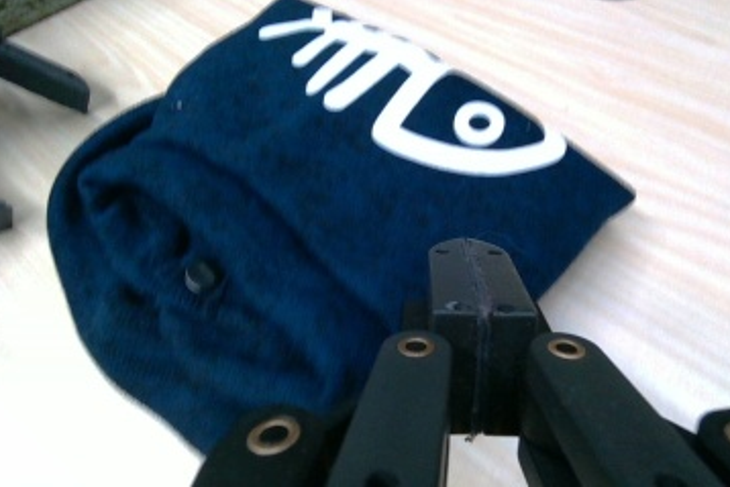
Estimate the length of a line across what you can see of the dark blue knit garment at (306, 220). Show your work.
Physical span ≈ 18.6 cm
Opposite edges: (106, 370), (484, 89)
Span in the image = √((484 - 106)² + (370 - 89)²) = 471 px
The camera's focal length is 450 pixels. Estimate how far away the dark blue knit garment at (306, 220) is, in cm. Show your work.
Distance from the camera = focal length · physical span / span in the image = 450 · 18.6 / 471 = 17.8 cm
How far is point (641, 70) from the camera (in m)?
0.236
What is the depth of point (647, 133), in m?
0.215
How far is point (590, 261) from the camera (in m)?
0.185
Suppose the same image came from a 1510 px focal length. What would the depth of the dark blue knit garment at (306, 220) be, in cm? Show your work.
Distance from the camera = focal length · physical span / span in the image = 1510 · 18.6 / 471 = 59.6 cm
